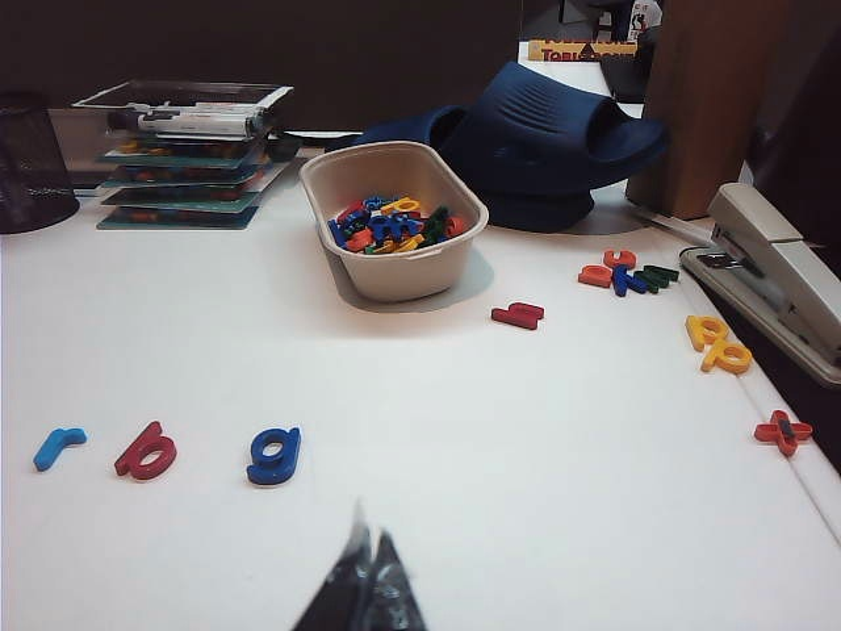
Prompt: Quick one: depth of the stapler @ (760, 266) in centimetres? Format: JSON
Response: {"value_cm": 38.5}

Prompt: Lateral offset, tool tip to the stapler @ (760, 266) in centimetres? Format: JSON Count right as positive.
Response: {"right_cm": 21.6}

